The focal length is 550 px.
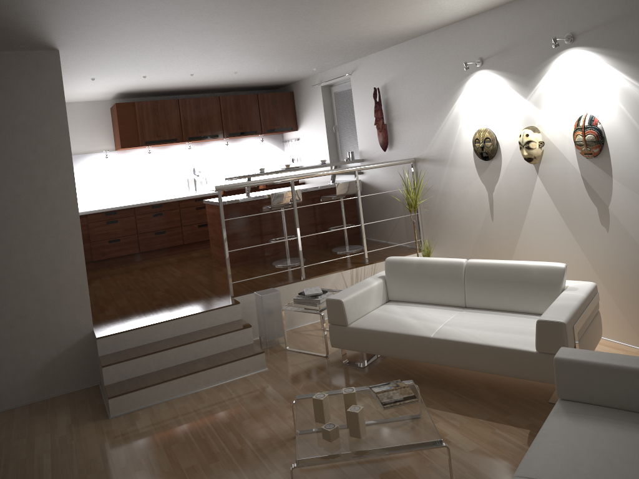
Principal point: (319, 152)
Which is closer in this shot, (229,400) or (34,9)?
(34,9)

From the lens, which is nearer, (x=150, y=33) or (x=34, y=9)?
(x=34, y=9)

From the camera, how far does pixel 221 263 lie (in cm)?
664

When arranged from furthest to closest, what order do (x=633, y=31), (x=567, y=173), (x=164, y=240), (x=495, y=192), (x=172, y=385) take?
(x=164, y=240) → (x=495, y=192) → (x=567, y=173) → (x=172, y=385) → (x=633, y=31)

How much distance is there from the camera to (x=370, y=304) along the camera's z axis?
4414mm

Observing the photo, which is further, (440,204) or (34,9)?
(440,204)

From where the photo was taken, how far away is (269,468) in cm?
306

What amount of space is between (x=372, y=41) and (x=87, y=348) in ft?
13.1

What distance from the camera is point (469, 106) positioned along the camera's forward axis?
531 cm

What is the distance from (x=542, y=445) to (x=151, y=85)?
6170mm

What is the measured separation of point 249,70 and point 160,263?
111 inches

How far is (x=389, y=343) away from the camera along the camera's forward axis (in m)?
3.92

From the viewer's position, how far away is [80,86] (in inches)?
258

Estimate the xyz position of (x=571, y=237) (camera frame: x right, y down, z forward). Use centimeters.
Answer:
(205, 70, 444)

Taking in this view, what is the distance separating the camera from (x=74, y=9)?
3.46 meters

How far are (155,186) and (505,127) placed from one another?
5.32m

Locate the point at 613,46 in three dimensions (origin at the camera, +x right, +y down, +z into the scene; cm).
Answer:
(212, -76, 394)

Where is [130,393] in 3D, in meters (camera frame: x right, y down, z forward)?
(-1.37, 1.76, 3.97)

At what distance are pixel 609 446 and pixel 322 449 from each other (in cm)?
130

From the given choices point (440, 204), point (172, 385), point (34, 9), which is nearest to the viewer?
point (34, 9)

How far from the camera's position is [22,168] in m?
4.38

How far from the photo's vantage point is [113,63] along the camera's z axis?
17.6 feet

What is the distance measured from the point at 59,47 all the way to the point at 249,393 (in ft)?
10.2
